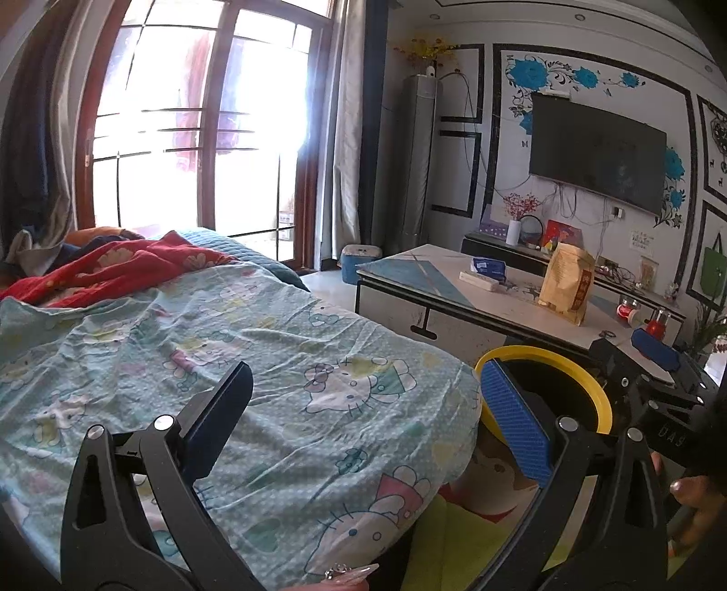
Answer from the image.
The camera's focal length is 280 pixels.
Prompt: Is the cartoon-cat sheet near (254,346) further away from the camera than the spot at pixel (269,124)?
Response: no

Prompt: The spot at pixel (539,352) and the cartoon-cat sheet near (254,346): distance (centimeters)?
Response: 50.7

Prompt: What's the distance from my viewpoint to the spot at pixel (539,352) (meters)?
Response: 0.466

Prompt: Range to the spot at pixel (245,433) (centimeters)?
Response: 21.0

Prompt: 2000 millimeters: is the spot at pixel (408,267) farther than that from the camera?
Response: no

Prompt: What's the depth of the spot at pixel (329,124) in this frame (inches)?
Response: 71.9

